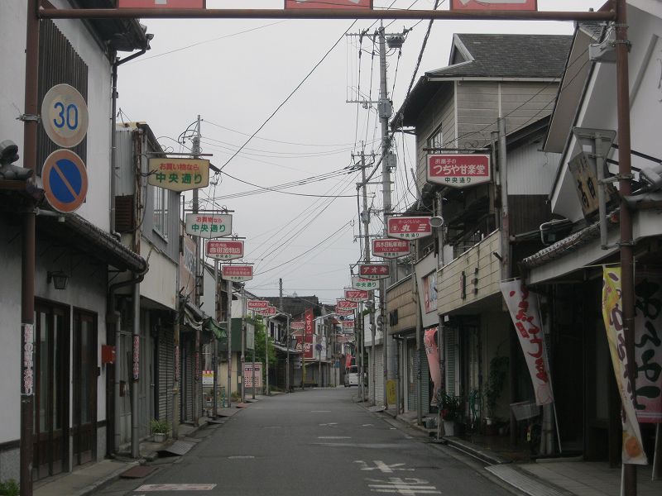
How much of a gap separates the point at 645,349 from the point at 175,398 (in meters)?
14.5

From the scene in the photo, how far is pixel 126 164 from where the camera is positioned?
795 inches

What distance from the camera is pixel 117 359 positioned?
1852cm

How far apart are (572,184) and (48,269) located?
32.3ft

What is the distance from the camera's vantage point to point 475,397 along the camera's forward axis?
25.5 meters

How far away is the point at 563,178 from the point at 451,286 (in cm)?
773

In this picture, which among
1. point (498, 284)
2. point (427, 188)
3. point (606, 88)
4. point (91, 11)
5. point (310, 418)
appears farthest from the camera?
point (310, 418)

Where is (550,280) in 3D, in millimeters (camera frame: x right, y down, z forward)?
(3935, 585, 15906)

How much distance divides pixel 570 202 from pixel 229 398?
98.8ft

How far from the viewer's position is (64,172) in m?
9.79

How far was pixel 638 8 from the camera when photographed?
13.5 metres

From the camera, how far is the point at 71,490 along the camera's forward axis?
13328 millimetres

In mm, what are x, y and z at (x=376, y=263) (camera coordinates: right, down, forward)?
(2008, 681, 39531)

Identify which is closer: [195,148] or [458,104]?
[458,104]

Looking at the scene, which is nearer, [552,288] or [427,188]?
[552,288]

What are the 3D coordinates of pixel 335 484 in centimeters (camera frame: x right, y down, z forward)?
(7, 381, 1434)

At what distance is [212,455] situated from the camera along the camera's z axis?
779 inches

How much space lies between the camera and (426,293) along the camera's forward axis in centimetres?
2981

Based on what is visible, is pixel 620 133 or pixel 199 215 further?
pixel 199 215

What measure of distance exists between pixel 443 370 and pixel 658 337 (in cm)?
1304

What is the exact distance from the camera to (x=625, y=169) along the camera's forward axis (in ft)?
33.3

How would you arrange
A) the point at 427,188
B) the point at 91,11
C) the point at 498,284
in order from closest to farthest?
the point at 91,11
the point at 498,284
the point at 427,188

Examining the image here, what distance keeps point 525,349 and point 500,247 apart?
282 centimetres
